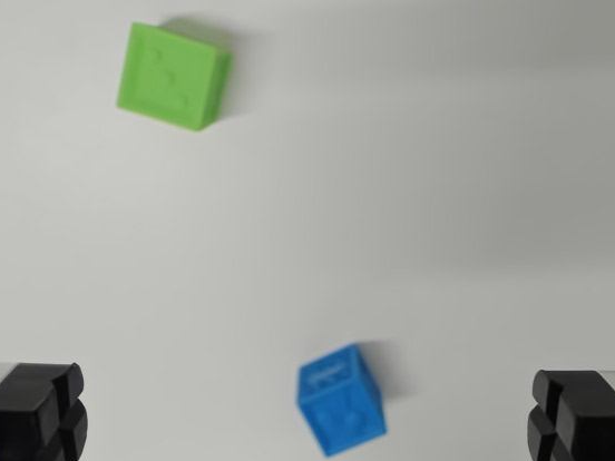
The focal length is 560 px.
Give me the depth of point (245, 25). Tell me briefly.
I'd say 39.9 cm.
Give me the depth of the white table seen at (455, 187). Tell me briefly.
I'd say 42.6 cm.
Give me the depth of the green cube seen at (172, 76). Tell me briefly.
I'd say 36.0 cm.
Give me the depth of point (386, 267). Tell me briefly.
I'd say 44.6 cm.
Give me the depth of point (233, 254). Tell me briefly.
I'd say 44.8 cm.
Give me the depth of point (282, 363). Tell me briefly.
I'd say 47.4 cm.
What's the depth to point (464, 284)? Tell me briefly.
I'd say 44.7 cm.
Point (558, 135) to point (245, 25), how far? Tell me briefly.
That's roughly 23.9 cm.
